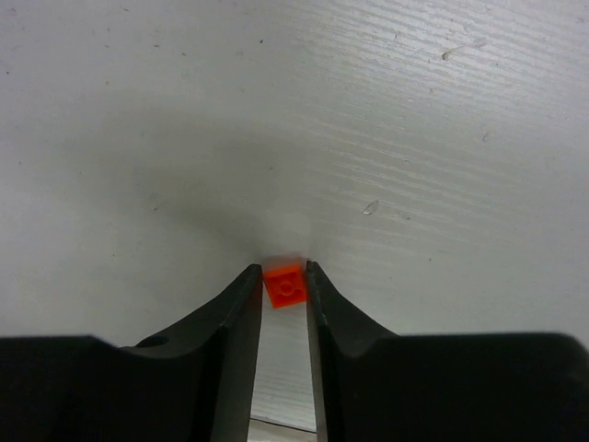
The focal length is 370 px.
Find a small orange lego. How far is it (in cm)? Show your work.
Pixel: (285, 281)
Edges: (281, 268), (290, 305)
Apparent size = √((290 − 281)² + (305 − 268)²) = 38 px
Physical size ≈ 1.6 cm
Depth = focal length × physical size ÷ apparent size = 370 × 1.6 ÷ 38 = 15.6 cm
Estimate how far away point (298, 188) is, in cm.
14.2
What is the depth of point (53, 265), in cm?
15.5
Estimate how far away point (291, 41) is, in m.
0.127
